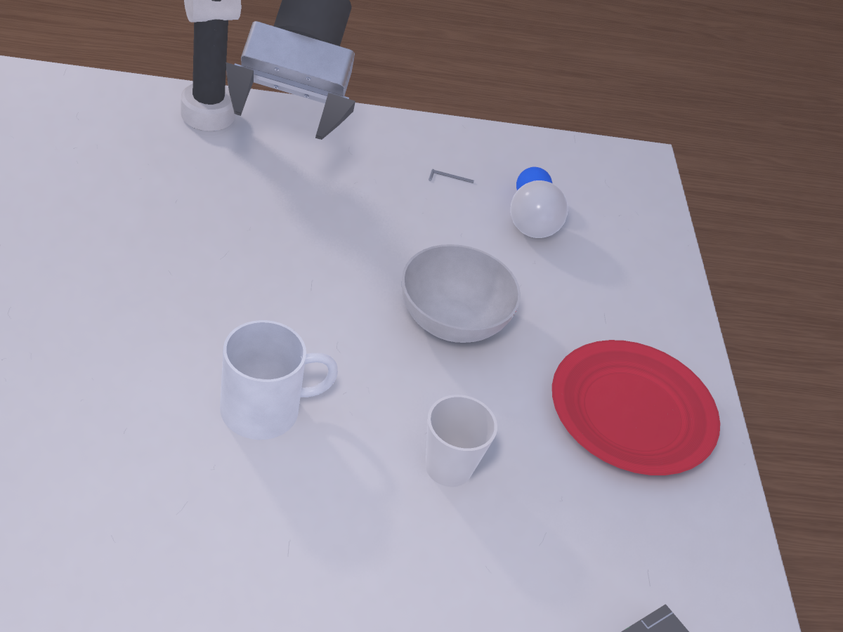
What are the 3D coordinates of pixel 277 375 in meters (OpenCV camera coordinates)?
(-0.152, 0.063, 1.172)

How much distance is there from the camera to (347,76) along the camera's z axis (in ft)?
3.820

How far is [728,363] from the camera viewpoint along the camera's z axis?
4.328 feet

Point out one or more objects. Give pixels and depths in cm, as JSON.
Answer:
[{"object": "hex key", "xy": [449, 175], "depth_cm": 147.3}, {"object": "ball", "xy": [539, 209], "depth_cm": 136.7}]

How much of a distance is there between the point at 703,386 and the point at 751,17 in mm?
2340

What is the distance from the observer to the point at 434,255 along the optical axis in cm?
130.2

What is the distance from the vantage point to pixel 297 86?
3.851ft

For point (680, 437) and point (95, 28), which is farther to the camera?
point (95, 28)

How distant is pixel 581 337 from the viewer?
1309 mm

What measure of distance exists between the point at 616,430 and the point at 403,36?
1921 mm

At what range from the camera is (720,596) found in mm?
1092

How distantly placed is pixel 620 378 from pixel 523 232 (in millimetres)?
240

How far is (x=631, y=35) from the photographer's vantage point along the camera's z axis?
3.108 m

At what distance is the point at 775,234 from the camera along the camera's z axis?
2.591m

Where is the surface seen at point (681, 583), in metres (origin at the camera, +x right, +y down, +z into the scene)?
(0.255, 0.263, 1.095)

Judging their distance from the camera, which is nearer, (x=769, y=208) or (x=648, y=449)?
(x=648, y=449)

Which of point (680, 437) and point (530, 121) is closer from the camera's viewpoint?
point (680, 437)

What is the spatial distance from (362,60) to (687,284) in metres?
1.597
